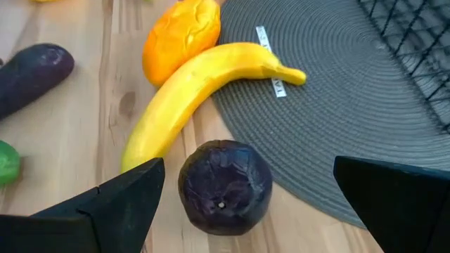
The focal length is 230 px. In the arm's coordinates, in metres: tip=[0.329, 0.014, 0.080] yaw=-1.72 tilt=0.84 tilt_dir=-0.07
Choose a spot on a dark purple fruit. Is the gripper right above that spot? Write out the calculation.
Dark purple fruit: at (225, 186)
Where the gripper would land: (251, 183)
Error right in the picture ≈ -0.016 m
Error up in the picture ≈ -0.002 m
Picture right, in the arm's axes = (cos(yaw), sin(yaw)) = (cos(-1.72), sin(-1.72)) = (-0.149, -0.989)
Picture up, in the arm's axes = (-sin(yaw), cos(yaw)) = (0.989, -0.149)
Move = error right * picture right + error up * picture up = -0.016 * (-0.149, -0.989) + (-0.002) * (0.989, -0.149) = (0.000, 0.016) m
Target = tip + move = (0.329, 0.014) + (0.000, 0.016) = (0.329, 0.030) m
Distance to move = sqrt(0.000^2 + 0.016^2) = 0.016 m
Lined up (within 0.02 m)? 0.016 < 0.02, so yes
